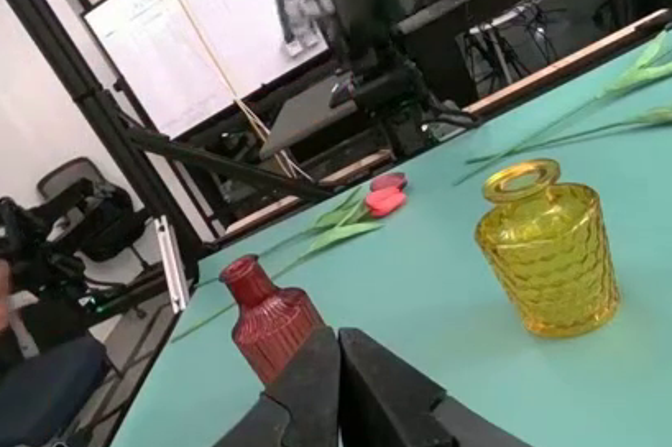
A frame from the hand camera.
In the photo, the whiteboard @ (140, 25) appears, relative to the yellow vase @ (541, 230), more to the left.
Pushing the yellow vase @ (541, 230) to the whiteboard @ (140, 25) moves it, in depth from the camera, farther
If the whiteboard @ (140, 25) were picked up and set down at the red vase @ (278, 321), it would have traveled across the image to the right.
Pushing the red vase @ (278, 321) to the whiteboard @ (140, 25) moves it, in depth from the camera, farther
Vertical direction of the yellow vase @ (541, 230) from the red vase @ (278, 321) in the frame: up
